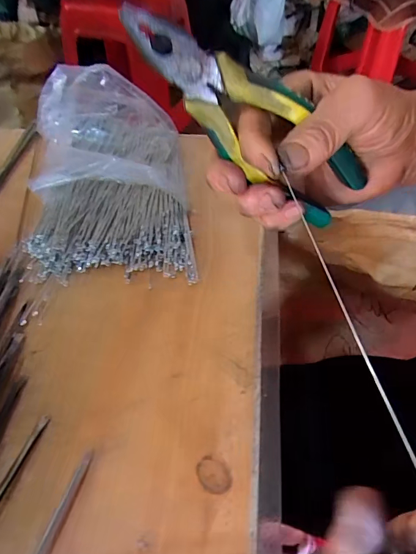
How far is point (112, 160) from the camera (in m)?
0.32
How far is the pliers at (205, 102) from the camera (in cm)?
20.8
